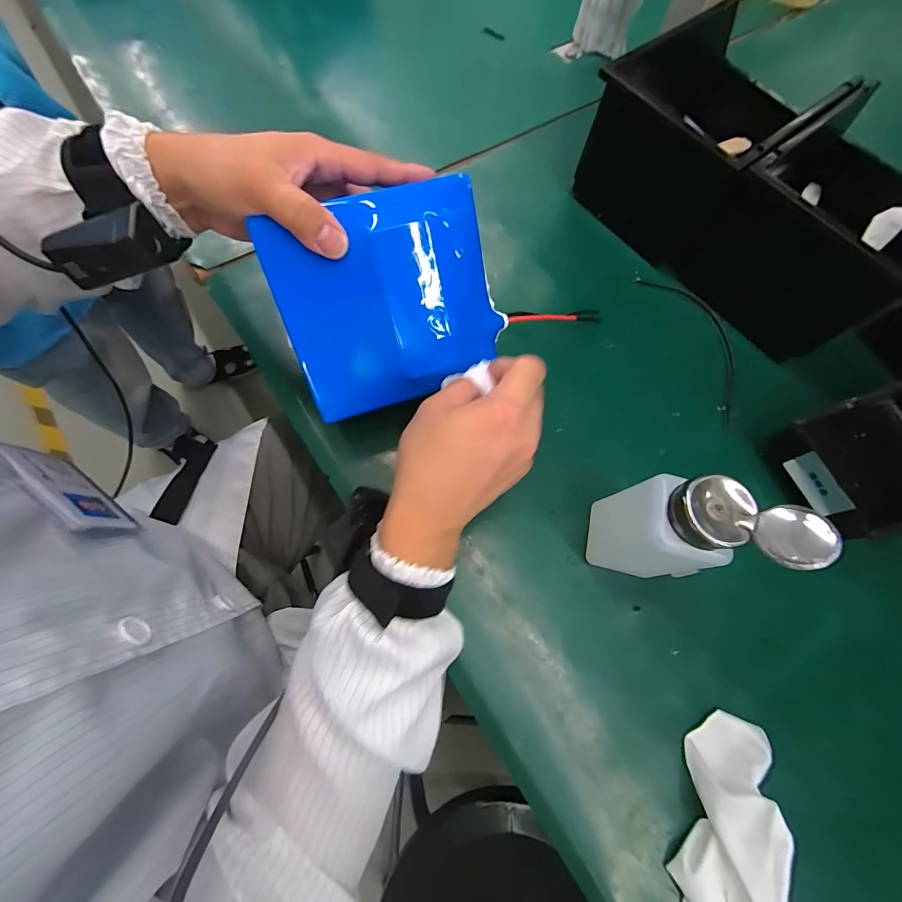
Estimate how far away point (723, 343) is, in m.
0.393
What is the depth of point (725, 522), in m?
0.233
